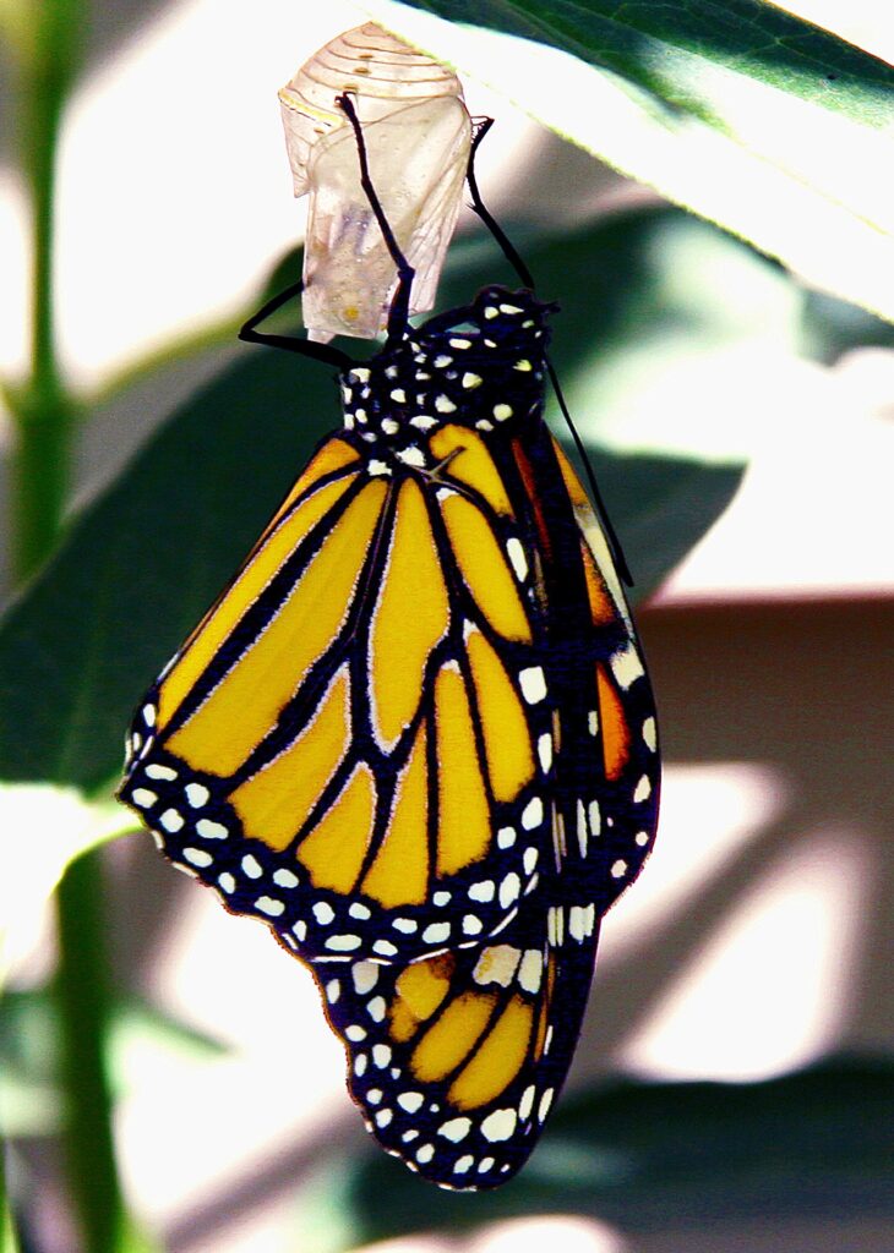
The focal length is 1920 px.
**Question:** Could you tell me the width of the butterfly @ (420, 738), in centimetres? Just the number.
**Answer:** 3.5

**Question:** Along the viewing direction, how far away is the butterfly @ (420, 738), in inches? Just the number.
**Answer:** 5.2

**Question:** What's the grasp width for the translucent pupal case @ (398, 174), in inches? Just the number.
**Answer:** 0.4

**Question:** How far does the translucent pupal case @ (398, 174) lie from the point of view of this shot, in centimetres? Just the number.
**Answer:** 10.7

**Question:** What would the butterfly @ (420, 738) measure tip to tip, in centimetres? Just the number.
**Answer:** 7.0

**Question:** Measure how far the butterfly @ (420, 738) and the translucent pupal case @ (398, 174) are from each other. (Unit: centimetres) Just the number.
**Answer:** 4.1

